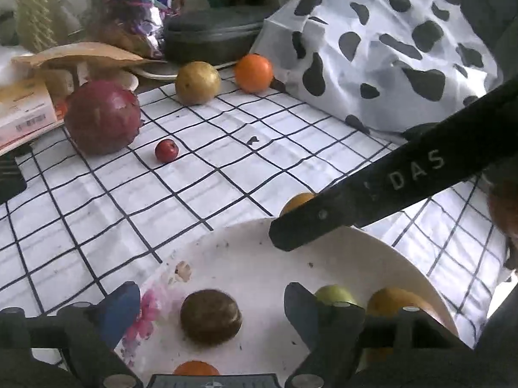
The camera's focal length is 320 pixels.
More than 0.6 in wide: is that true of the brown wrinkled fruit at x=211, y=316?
yes
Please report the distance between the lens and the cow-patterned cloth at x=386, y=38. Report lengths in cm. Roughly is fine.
37 cm
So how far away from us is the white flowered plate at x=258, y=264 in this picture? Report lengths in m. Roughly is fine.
0.20 m
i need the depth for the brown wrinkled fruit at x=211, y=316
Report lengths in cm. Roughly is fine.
17 cm
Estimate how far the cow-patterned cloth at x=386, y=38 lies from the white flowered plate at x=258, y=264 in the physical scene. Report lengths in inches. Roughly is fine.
16 in
